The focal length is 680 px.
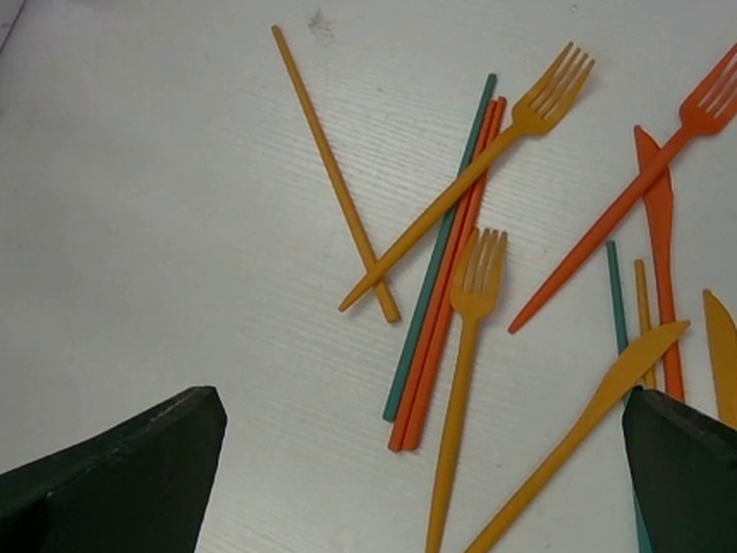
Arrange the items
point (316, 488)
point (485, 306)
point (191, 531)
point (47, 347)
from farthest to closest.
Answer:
point (47, 347), point (316, 488), point (485, 306), point (191, 531)

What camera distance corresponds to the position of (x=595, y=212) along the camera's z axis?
12.90 inches

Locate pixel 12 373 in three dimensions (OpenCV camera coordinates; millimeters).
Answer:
(-214, 59, 420)

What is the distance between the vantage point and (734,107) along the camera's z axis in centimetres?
31.4

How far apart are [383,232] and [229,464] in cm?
15.0

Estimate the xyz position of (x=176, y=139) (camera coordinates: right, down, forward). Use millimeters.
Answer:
(-113, -80, 411)

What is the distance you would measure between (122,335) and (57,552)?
331 mm

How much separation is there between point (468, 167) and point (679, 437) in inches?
9.65

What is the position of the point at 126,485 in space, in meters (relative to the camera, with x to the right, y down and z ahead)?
(-0.037, 0.032, 0.104)

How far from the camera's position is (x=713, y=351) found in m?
0.300

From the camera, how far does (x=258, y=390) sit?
368 millimetres

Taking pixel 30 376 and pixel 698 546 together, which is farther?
pixel 30 376

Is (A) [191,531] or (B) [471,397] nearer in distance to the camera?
(A) [191,531]

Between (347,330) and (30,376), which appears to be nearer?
(347,330)

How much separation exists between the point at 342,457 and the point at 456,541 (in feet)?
0.233

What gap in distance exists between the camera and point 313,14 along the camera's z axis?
0.395 m

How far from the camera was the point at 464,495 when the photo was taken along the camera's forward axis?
325 millimetres

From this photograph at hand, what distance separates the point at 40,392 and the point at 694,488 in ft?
1.301

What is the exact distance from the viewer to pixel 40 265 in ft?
1.400

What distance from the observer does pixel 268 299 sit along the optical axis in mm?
375

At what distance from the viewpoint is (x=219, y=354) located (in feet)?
1.244

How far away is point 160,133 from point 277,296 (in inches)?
5.02

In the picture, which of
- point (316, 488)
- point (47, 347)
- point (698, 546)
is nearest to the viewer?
point (698, 546)
